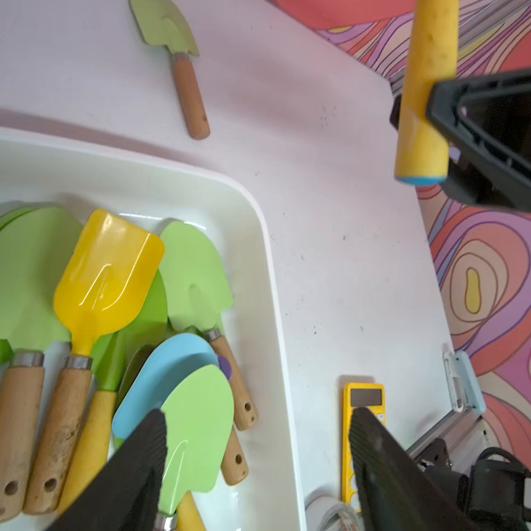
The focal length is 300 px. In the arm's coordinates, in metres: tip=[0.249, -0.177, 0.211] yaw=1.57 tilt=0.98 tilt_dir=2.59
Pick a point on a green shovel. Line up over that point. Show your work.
Green shovel: at (164, 24)
Going straight down, the gripper lands at: (112, 387)
Offset right in the picture ≈ 0.005 m
Offset up in the picture ≈ 0.353 m
Picture right, in the arm's axes = (cos(yaw), sin(yaw)) = (cos(1.57), sin(1.57)) = (0.001, 1.000)
Picture up, in the arm's axes = (-sin(yaw), cos(yaw)) = (-1.000, 0.001)
Move = offset right · picture right + offset up · picture up = 0.005 · (0.001, 1.000) + 0.353 · (-1.000, 0.001) = (-0.353, 0.005) m
Goal = tip + move = (0.249, -0.177) + (-0.353, 0.005) = (-0.104, -0.172) m
Distance to move = √((-0.353)² + 0.005²) = 0.353 m
Lined up before the move (within 0.02 m)? 0.353 ≥ 0.02, so no
